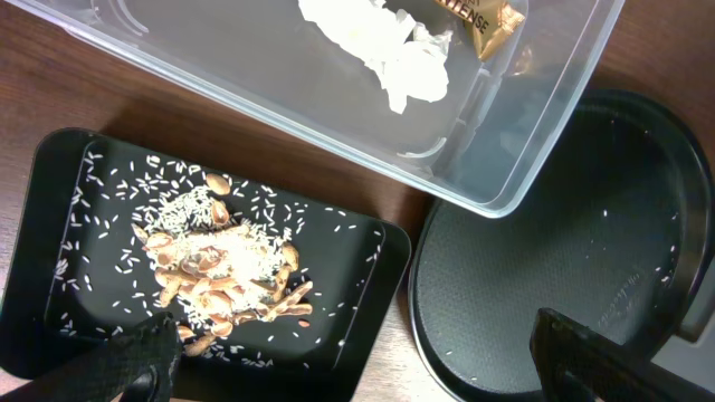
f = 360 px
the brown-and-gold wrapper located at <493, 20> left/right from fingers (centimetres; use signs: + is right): 10.5
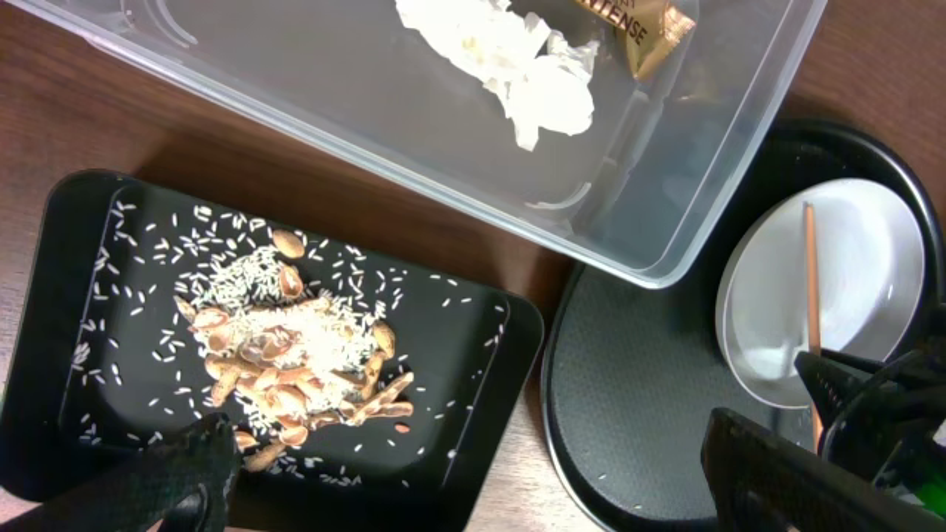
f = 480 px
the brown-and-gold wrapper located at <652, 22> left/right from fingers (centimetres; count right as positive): 10.5
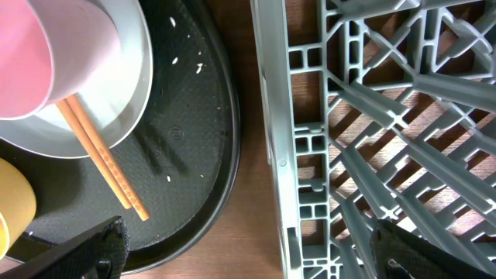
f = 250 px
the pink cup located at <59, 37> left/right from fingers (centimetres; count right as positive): -9.4
